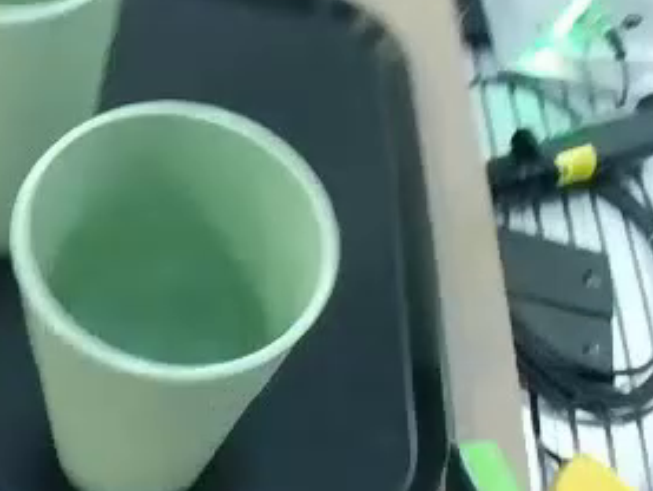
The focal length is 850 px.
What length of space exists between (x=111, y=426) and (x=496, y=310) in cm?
24.7

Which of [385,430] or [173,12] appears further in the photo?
[173,12]

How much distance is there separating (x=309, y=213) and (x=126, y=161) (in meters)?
0.057

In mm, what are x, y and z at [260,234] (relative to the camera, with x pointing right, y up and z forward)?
(-20, 3, 255)

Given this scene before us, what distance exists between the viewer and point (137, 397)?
20.4 centimetres

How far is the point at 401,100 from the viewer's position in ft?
1.623

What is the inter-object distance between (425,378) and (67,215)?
213 mm

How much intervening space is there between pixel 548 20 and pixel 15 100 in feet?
1.789

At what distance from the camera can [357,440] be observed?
374 mm

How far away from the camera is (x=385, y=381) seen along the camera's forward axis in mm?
396

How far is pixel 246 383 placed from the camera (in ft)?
0.700

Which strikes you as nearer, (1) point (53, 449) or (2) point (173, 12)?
(1) point (53, 449)

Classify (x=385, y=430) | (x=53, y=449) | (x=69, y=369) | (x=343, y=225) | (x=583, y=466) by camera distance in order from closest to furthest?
(x=69, y=369) < (x=53, y=449) < (x=385, y=430) < (x=343, y=225) < (x=583, y=466)

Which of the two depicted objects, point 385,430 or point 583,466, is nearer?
point 385,430

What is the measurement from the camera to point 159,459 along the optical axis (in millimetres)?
255

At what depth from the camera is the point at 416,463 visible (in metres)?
0.372

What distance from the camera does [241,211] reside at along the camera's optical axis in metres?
0.255

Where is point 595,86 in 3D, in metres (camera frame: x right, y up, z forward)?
(0.225, 0.129, 0.681)

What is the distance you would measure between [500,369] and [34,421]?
0.718 feet

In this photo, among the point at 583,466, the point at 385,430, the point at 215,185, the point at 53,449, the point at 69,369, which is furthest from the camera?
the point at 583,466

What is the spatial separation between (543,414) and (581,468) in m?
0.050

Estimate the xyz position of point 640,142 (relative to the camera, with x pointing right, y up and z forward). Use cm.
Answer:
(24.7, 7.7, 63.9)

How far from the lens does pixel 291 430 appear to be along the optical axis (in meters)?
0.368
